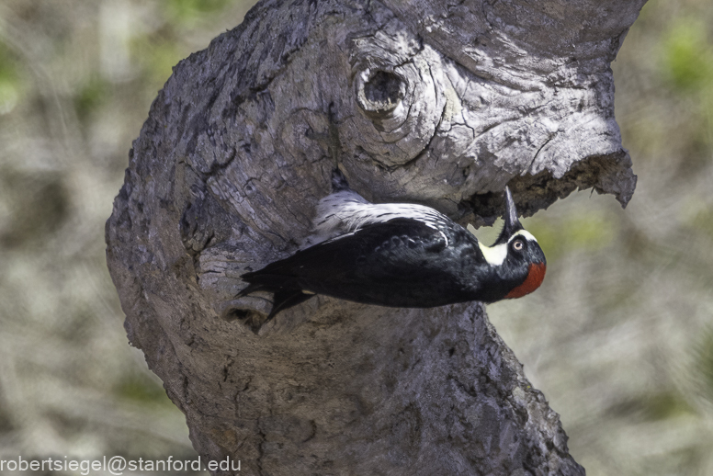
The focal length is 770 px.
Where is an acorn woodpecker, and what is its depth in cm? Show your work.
Position in the image: (400, 257)
Edges: (243, 277), (543, 257)
Size in pixels = √((543 - 243)² + (277 - 257)²) = 301 px
True size ≈ 17.0 cm
Distance from the camera = focal length · true size / size in pixels = 770 · 17.0 / 301 = 43.5 cm
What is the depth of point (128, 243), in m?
0.54
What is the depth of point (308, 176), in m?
0.46
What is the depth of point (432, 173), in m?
0.45
